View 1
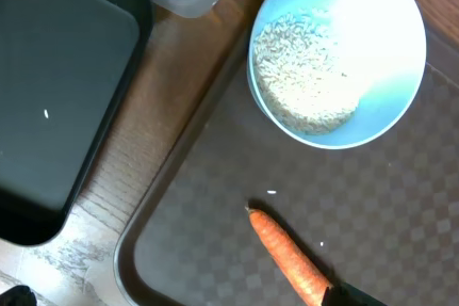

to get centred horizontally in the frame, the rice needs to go left.
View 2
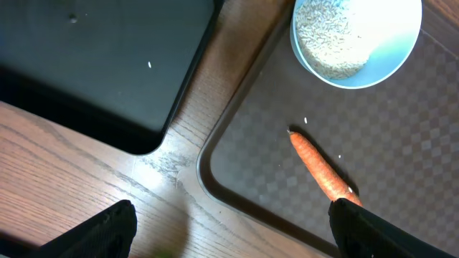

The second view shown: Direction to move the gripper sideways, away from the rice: left.
